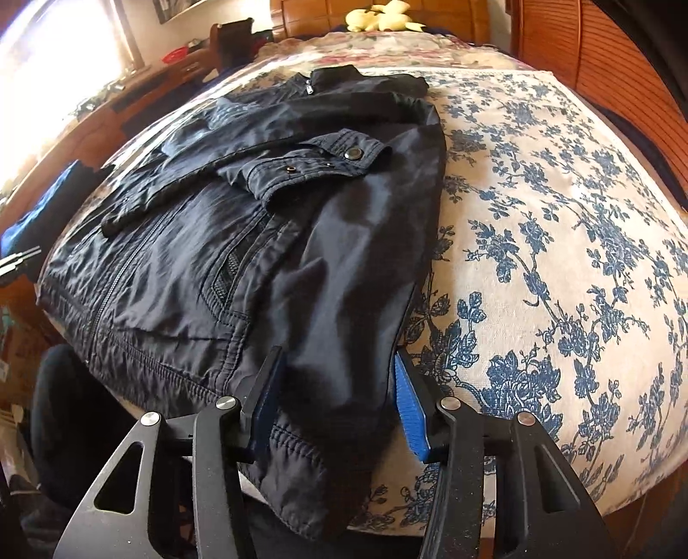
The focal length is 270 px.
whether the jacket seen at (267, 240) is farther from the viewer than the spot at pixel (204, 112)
No
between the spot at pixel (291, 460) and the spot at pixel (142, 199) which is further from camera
The spot at pixel (142, 199)
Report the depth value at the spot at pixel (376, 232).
6.1 inches
